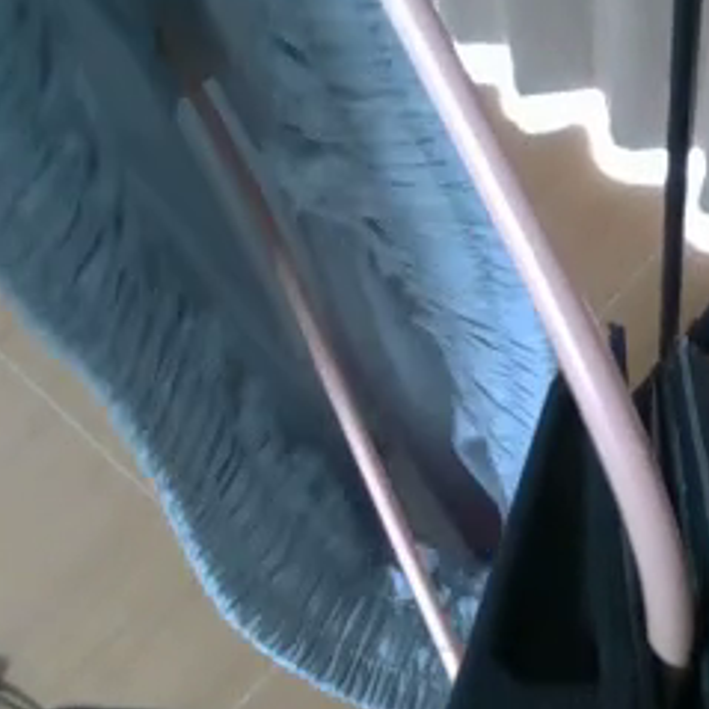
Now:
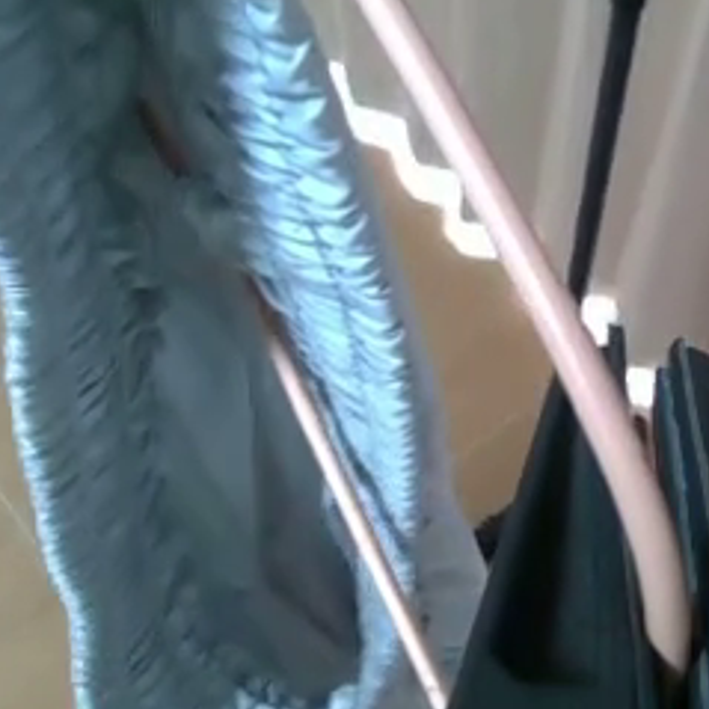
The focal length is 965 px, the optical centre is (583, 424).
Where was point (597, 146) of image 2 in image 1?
out of view
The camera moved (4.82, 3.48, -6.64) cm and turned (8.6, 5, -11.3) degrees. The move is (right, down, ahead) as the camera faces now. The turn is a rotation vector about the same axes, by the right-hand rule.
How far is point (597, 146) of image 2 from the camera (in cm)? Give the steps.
Match in image 1: out of view, so can't triangulate
Depth: about 78.9 cm
